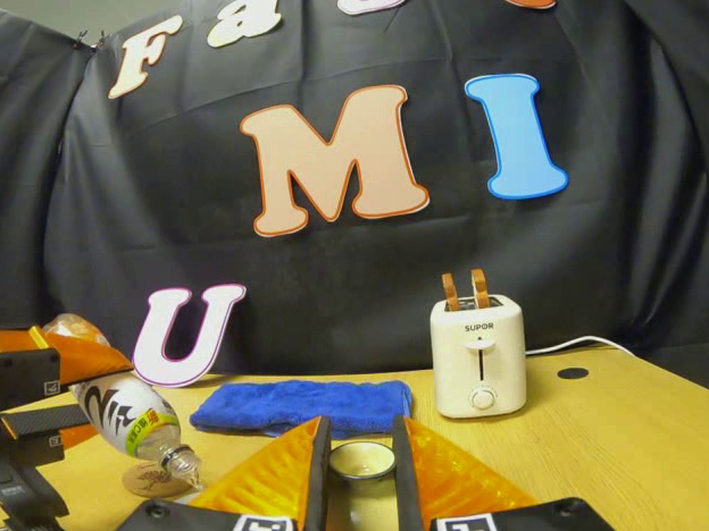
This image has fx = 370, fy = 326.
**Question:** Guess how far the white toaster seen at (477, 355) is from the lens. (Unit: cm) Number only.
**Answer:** 44.0

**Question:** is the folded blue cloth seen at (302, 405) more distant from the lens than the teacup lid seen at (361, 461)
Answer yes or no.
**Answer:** yes

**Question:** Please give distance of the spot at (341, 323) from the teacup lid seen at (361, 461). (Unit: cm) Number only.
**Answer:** 68.3

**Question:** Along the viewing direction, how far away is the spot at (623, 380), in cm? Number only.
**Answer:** 44.3

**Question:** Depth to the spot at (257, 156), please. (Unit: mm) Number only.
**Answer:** 800

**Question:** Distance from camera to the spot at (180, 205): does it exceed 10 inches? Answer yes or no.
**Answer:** yes

